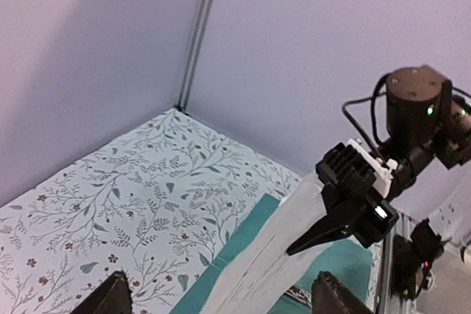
Q1. What's the depth to the paper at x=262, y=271?
[A] 26.7 cm [B] 13.2 cm [C] 54.2 cm
A1. A

Q2. does the gripper need to shift right to line up with the paper
[A] No [B] Yes
A2. B

